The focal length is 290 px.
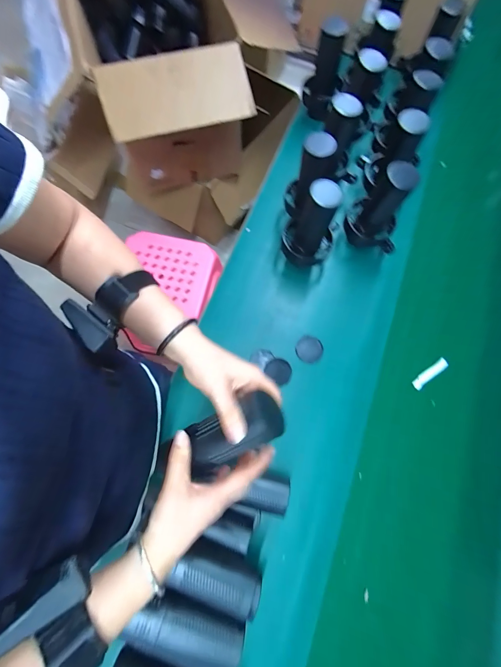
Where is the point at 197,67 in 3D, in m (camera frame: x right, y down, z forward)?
(-0.128, -0.639, 0.690)

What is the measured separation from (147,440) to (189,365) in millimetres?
137

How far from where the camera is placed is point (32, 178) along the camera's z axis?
22.3cm

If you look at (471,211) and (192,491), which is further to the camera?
(471,211)

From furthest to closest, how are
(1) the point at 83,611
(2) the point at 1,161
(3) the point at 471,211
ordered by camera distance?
(3) the point at 471,211
(1) the point at 83,611
(2) the point at 1,161

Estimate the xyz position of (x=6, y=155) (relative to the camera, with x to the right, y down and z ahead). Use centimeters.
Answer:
(-17.0, -12.4, 20.1)

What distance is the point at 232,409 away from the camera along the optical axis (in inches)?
11.58

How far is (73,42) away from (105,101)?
0.233 metres

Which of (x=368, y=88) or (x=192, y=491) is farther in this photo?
(x=368, y=88)

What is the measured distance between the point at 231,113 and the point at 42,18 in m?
0.682

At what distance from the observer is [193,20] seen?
3.019ft

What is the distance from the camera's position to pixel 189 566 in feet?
1.135

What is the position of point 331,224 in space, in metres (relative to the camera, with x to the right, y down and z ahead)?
(0.157, -0.213, 0.561)

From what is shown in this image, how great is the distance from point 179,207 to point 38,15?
2.072 ft

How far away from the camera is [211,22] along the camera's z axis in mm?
867

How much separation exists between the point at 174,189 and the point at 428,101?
850 mm

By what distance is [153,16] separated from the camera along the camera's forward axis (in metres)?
0.973

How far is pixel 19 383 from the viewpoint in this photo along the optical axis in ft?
0.503

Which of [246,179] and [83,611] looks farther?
[246,179]

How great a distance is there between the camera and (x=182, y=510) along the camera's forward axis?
0.969 ft

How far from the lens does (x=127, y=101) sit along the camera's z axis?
2.285 ft

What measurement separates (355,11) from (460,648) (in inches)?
73.80

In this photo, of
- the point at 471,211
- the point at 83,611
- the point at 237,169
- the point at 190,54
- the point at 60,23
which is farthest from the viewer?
the point at 471,211
